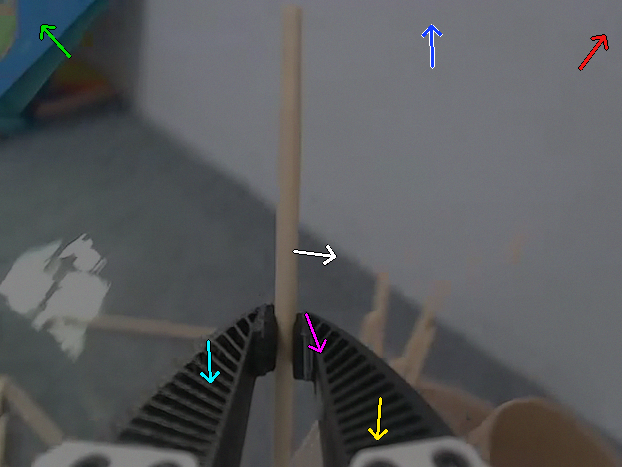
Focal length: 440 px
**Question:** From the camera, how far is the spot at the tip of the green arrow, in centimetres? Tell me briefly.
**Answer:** 43.6 centimetres or so.

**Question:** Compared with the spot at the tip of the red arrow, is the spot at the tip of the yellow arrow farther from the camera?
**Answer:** no

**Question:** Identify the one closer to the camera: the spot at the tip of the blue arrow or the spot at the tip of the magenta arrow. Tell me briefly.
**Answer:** The spot at the tip of the magenta arrow, by the look of it.

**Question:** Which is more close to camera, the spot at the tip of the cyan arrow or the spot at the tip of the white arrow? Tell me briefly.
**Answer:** The spot at the tip of the cyan arrow is nearer.

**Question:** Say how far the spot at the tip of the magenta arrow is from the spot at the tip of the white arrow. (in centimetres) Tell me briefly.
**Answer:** About 39.2 centimetres, straight-line.

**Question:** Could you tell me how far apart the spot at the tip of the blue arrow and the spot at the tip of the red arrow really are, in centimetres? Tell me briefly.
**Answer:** Around 12.6 centimetres.

